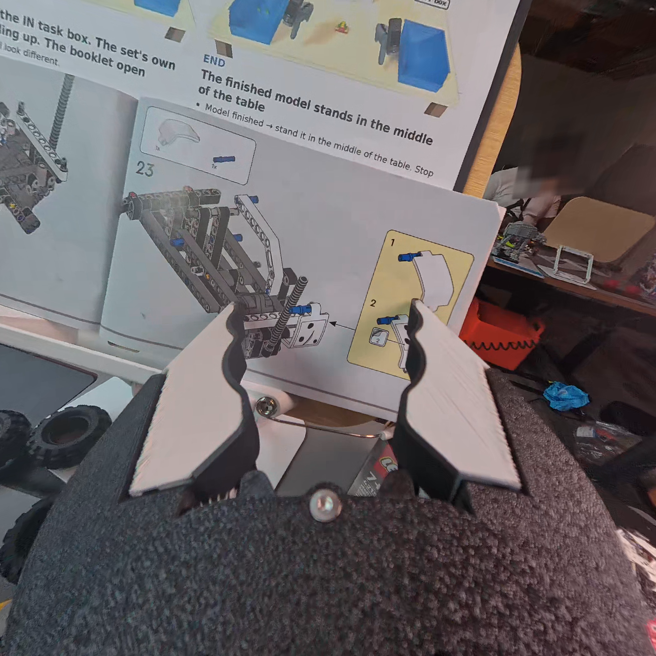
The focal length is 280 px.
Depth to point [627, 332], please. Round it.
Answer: ~252 cm.
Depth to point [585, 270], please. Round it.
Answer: ~136 cm.
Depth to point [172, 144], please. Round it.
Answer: ~14 cm.
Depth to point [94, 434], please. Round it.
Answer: ~24 cm.
